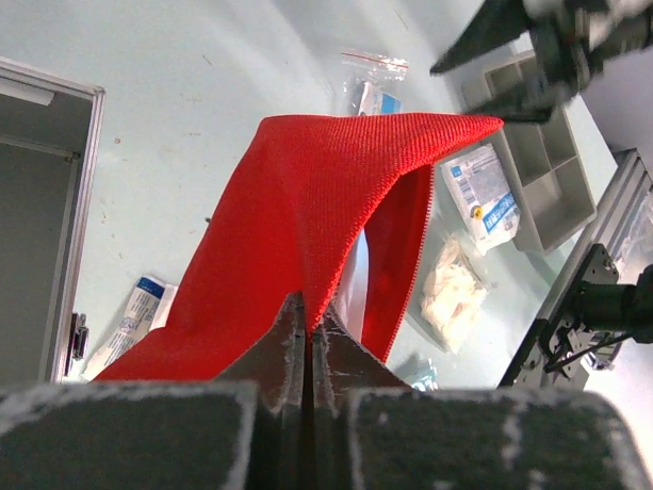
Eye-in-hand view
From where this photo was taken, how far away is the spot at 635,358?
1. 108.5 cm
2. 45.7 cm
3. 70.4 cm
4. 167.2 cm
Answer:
3
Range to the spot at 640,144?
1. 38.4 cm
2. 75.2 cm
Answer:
2
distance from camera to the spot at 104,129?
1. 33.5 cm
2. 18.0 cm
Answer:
1
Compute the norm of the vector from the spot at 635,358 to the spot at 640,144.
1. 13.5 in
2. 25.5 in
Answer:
1
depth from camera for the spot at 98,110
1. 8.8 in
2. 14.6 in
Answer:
1
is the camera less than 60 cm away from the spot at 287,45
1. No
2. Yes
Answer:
2
